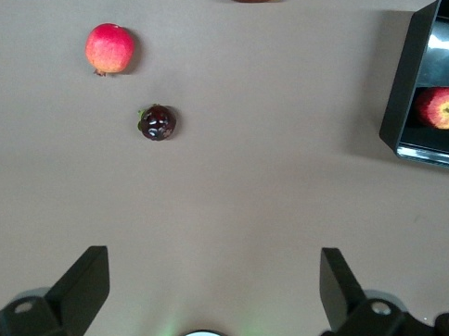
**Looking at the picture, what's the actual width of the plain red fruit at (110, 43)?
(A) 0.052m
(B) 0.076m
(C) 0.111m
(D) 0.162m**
B

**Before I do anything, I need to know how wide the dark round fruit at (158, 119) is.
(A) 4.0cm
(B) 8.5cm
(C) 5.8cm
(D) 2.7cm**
C

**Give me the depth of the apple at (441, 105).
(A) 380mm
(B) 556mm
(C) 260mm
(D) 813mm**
B

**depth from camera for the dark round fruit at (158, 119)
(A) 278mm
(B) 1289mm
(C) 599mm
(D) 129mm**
C

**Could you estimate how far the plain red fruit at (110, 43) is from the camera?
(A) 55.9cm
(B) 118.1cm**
A

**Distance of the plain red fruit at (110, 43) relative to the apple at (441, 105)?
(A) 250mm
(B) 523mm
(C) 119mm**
B

